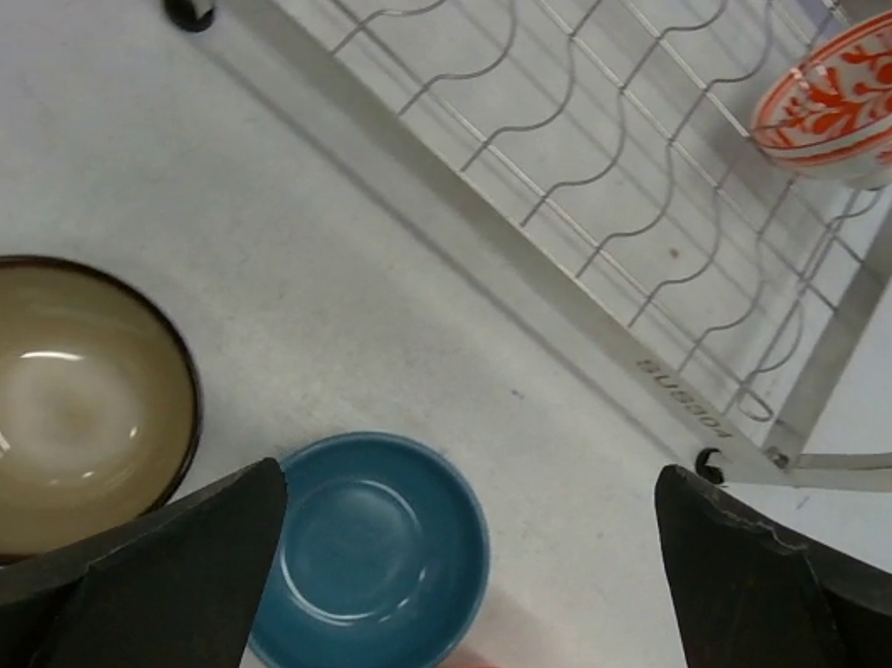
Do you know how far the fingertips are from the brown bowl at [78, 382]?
Approximately 22.6 cm.
